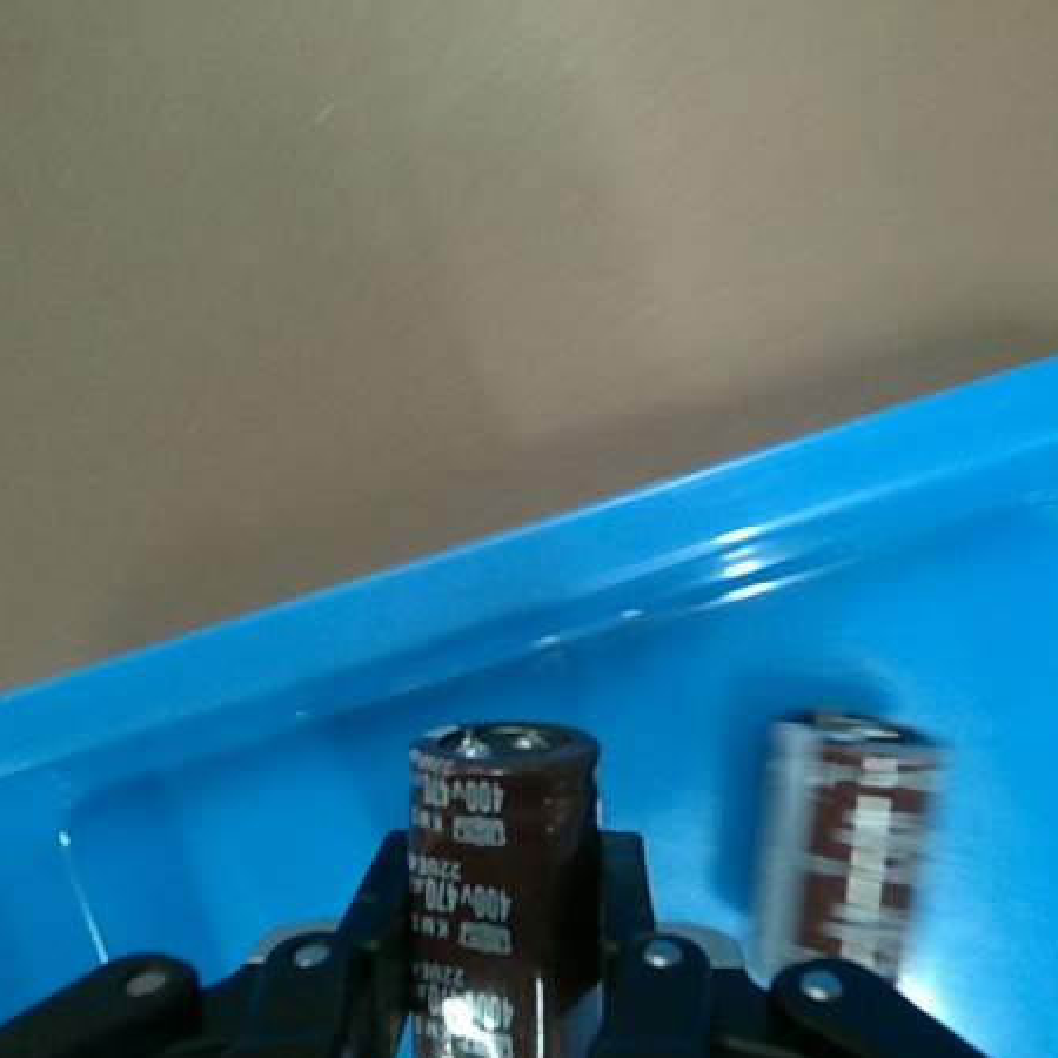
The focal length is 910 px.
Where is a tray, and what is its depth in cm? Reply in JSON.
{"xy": [1042, 565], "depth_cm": 17.1}
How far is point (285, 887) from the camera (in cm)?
18.1
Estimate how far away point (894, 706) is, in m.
0.174
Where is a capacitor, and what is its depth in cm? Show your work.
Location: (504, 840)
Opposite edges: (410, 925), (598, 925)
Size in pixels = 598 - 410 = 188 px
Physical size ≈ 2.8 cm
Distance = focal length · physical size / size in pixels = 910 · 2.8 / 188 = 13.6 cm
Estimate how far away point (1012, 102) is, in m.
0.169
